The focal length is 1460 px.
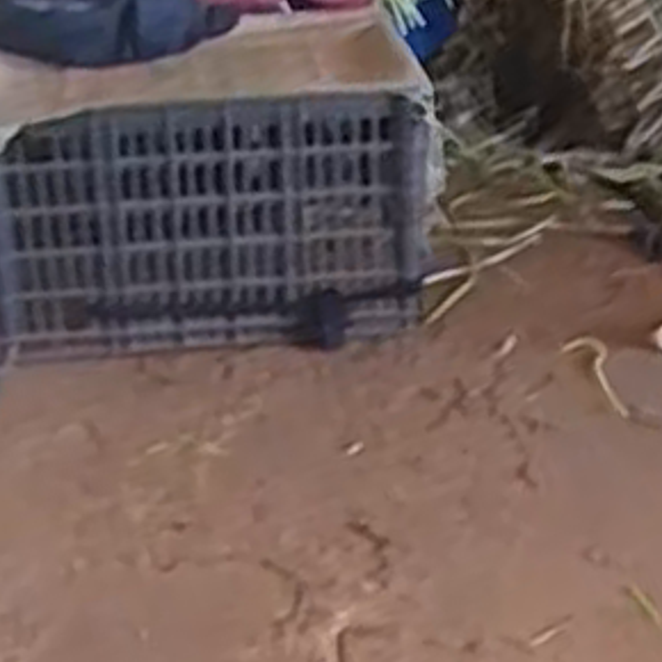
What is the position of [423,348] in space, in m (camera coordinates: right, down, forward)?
(0.108, 0.020, 1.710)

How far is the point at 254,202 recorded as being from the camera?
165.1cm

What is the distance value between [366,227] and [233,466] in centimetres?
39.8

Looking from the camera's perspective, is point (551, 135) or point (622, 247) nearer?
point (622, 247)

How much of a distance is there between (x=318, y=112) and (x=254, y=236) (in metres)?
0.158

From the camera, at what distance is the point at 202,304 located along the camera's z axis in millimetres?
1673

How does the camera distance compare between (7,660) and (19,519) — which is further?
(19,519)

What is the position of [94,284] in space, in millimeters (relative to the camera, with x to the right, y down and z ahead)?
(-271, -54, 1667)

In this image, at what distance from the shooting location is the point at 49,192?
1633 mm

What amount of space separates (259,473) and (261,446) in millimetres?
54

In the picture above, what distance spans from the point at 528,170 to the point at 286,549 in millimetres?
973

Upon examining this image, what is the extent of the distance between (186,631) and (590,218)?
1.014 metres

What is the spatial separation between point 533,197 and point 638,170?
0.176 m

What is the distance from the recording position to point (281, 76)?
69.31 inches

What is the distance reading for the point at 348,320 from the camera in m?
1.697

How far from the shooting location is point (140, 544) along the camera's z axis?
53.27 inches

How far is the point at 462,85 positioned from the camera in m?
2.312

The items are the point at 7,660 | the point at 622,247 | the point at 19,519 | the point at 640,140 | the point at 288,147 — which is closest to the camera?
the point at 7,660

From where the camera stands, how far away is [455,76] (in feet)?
7.590

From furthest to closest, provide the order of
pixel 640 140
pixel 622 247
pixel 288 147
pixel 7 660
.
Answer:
pixel 640 140
pixel 622 247
pixel 288 147
pixel 7 660

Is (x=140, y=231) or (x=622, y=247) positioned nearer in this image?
(x=140, y=231)

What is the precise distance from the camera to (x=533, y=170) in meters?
2.147

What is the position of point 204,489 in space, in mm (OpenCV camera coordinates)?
(-125, 156, 1432)
